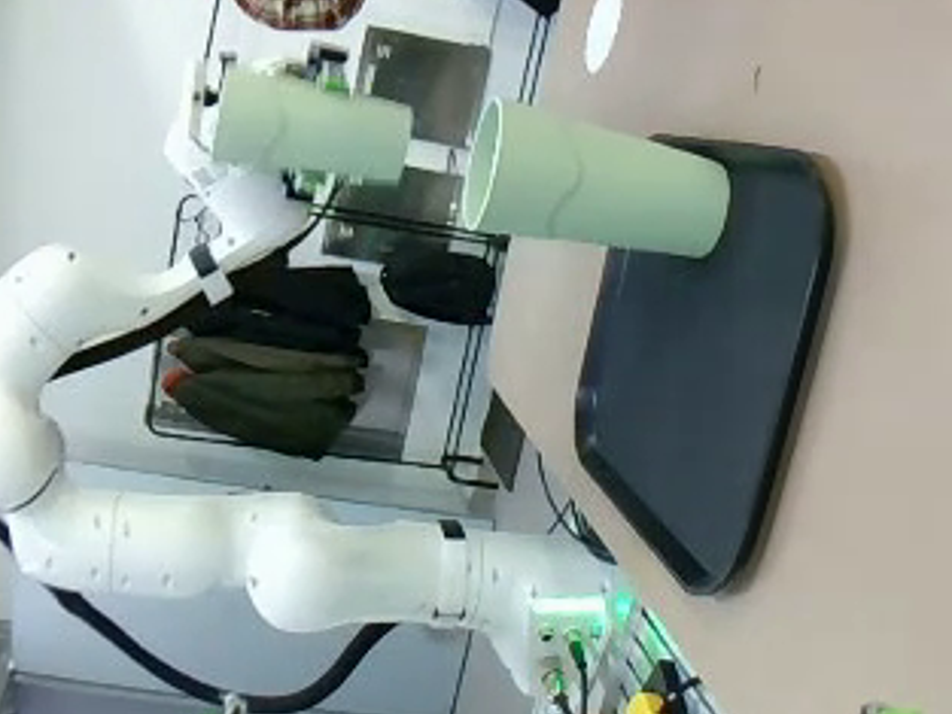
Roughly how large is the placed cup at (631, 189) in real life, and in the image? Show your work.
Actual span ≈ 17.0 cm
Opposite edges: (468, 162), (726, 205)
Apparent span = √((726 − 468)² + (205 − 162)²) = 262 px
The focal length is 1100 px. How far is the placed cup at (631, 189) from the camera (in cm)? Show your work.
Depth = focal length × actual span ÷ apparent span = 1100 × 17.0 ÷ 262 = 71.4 cm
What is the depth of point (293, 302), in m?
4.319
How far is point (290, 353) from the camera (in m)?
4.356
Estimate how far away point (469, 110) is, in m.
4.474
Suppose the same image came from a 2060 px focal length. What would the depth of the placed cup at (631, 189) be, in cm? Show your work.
Depth = focal length × actual span ÷ apparent span = 2060 × 17.0 ÷ 262 = 133.7 cm
